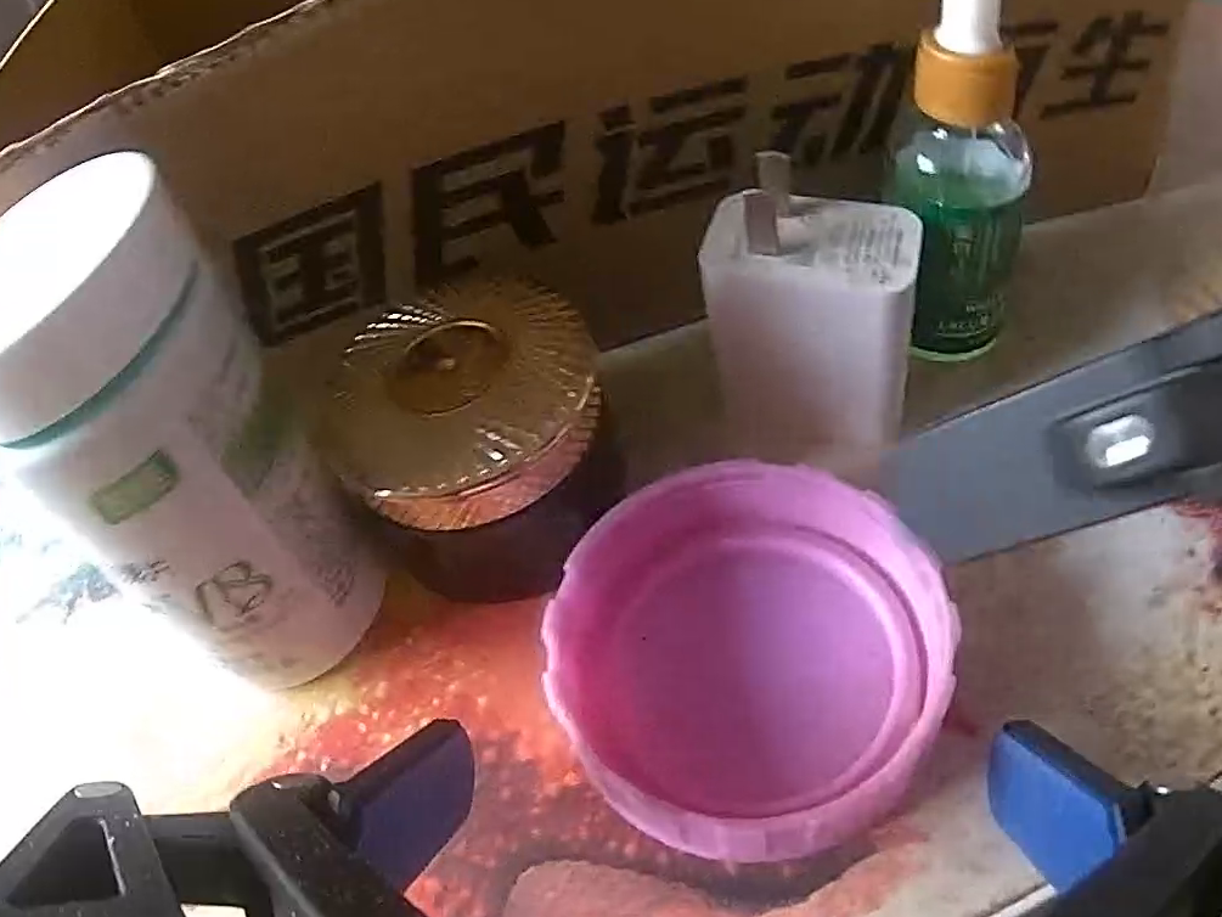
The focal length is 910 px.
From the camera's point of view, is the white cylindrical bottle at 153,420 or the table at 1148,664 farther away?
the table
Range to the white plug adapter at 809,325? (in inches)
7.2 in
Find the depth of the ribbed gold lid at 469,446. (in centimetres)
16.5 cm
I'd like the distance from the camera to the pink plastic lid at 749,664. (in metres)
0.158 m
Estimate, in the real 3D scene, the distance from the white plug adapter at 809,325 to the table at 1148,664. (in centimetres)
10.0 cm
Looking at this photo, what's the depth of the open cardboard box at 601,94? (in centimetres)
17.0 cm
